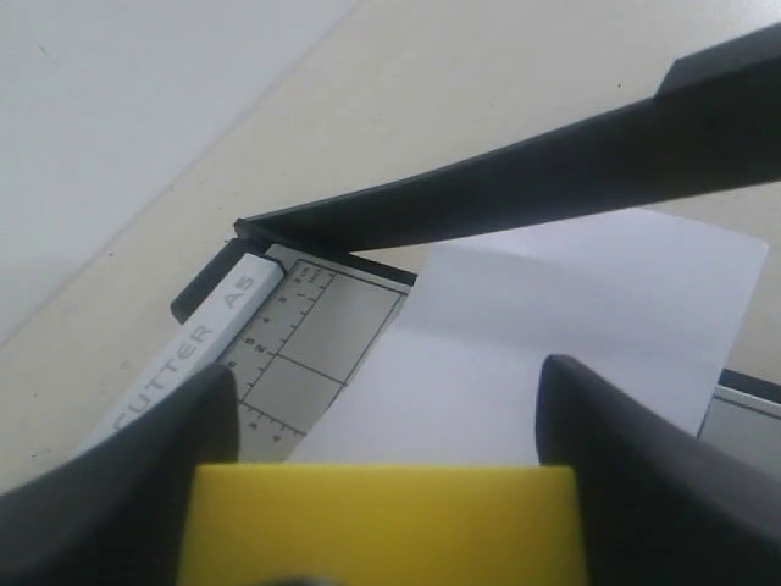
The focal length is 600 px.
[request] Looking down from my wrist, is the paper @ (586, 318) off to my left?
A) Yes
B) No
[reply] B
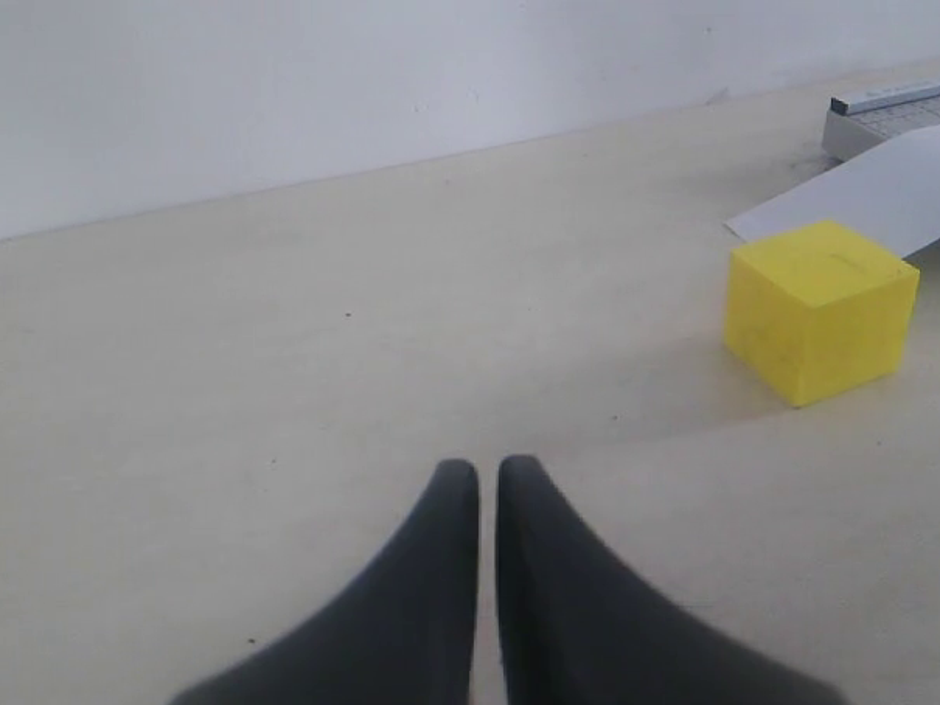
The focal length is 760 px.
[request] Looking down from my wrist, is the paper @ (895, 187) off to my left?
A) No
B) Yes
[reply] A
